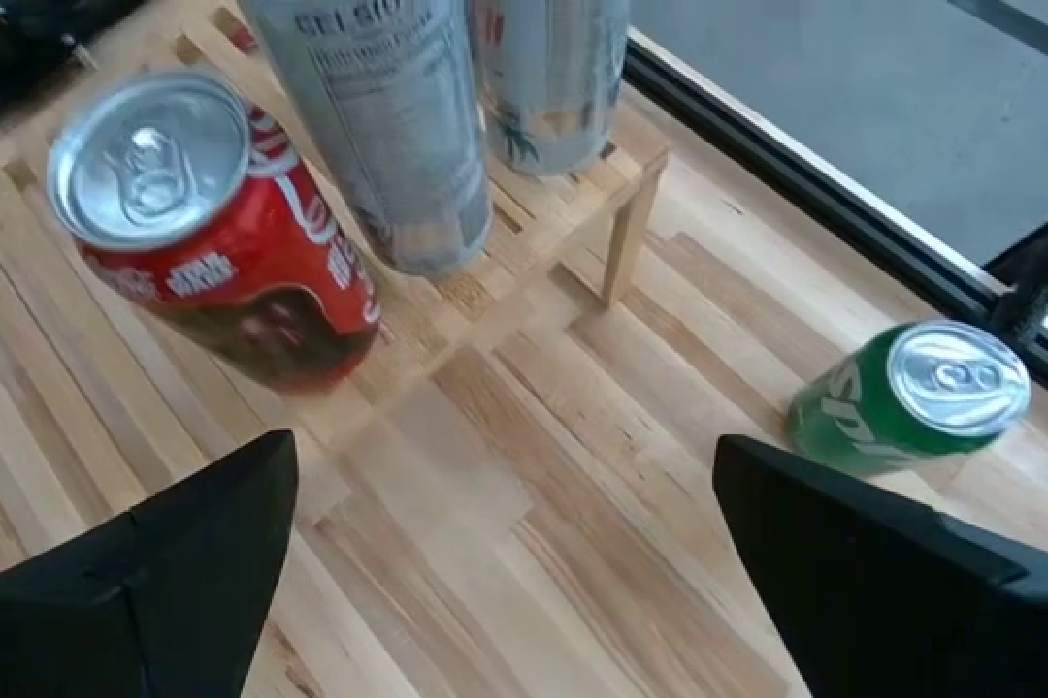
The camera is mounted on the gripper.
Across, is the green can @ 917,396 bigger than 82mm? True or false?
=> False.
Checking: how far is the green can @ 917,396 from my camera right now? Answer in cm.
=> It's 27.8cm away.
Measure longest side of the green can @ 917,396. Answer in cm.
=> 12.7cm end to end.
